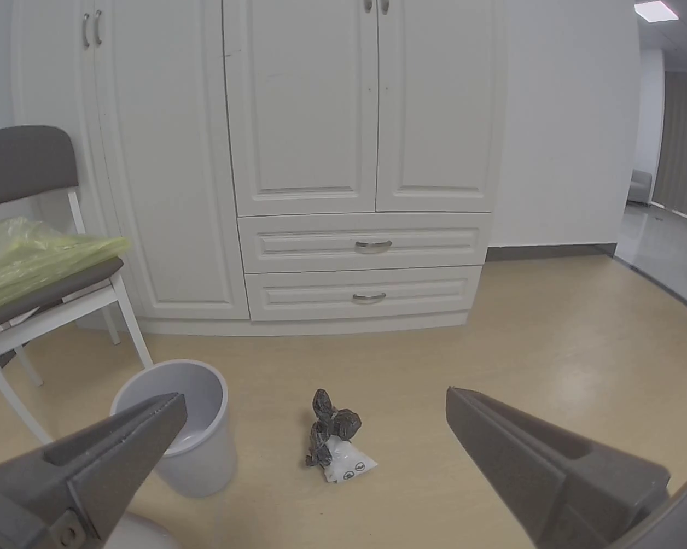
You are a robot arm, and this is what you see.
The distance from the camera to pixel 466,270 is 37.2 inches.
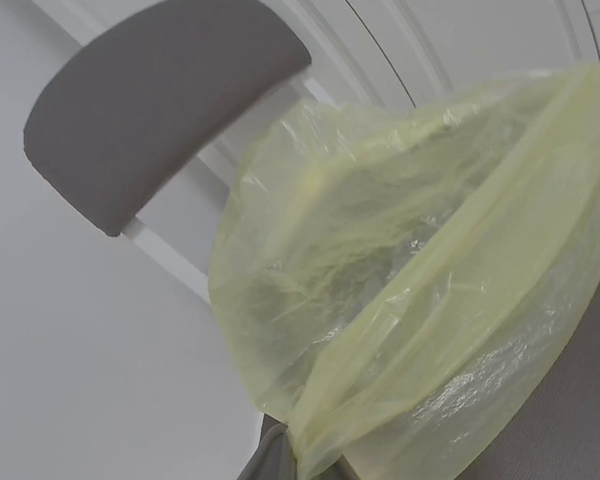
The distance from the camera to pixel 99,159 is 10.0 inches.
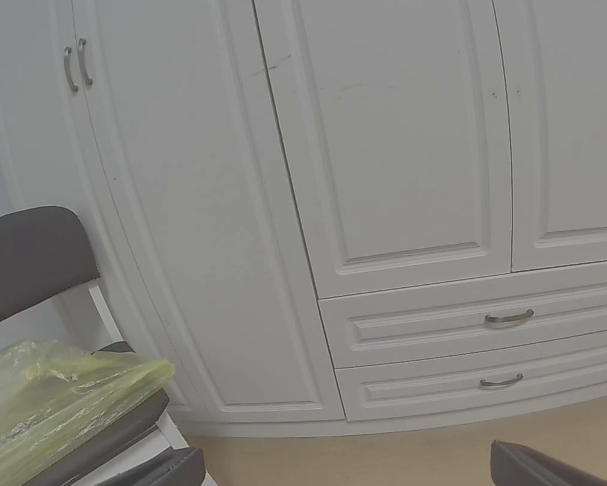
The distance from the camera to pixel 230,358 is 28.5 inches.
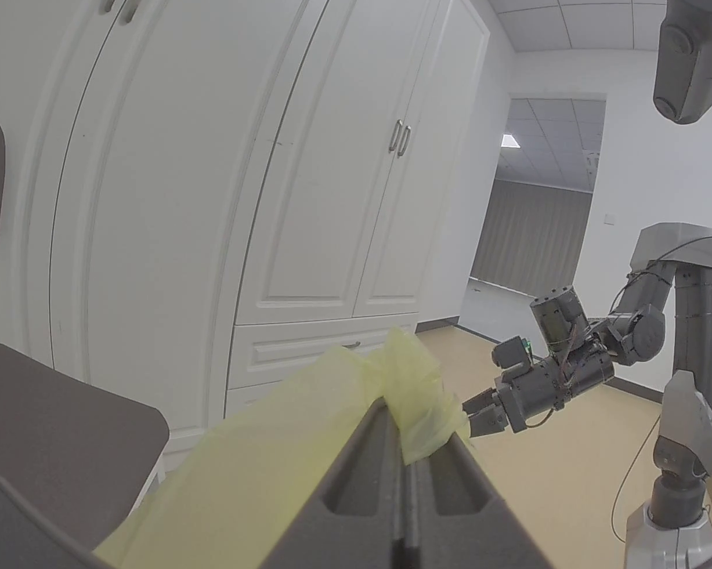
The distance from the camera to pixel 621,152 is 67.1 inches.
